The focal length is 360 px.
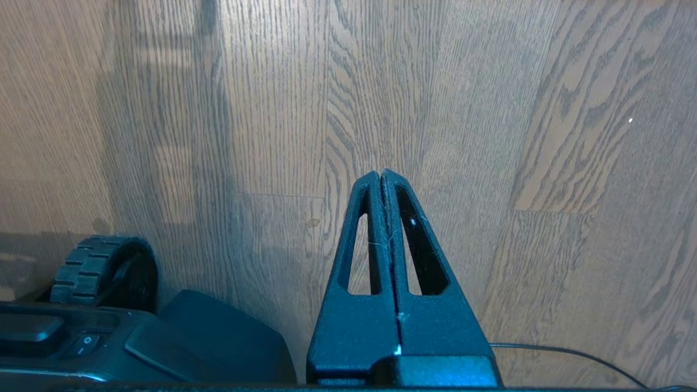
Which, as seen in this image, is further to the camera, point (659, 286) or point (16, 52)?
point (659, 286)

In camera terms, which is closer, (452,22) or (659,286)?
(452,22)

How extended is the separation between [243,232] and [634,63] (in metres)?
0.537

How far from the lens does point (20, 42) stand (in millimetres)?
426

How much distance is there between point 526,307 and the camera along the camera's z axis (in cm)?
54.4

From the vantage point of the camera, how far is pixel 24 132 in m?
0.472

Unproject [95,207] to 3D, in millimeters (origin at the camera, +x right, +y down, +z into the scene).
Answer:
(-364, 16, 513)

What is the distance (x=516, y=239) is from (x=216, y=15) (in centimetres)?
47.7

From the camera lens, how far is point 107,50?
0.425 meters

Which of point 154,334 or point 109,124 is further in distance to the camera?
point 109,124

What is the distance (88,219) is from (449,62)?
54.3 centimetres

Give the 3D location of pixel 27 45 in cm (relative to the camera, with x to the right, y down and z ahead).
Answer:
(-37.9, -17.8, 42.7)

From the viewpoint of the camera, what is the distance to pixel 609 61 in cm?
40.6

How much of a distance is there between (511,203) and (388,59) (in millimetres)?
249

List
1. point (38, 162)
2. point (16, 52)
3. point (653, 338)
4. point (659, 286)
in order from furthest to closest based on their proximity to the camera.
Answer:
point (653, 338) > point (659, 286) > point (38, 162) > point (16, 52)

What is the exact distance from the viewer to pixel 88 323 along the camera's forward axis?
36.3 cm

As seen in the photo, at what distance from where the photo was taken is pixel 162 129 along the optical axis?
463mm

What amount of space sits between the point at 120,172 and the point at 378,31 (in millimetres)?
388

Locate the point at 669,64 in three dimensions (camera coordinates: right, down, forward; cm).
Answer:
(36.9, -15.1, 40.7)

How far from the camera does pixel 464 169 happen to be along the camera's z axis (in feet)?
1.514

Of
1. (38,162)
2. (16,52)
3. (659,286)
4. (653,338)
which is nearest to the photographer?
(16,52)

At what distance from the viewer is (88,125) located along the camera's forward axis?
0.465m

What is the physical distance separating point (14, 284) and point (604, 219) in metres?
0.901
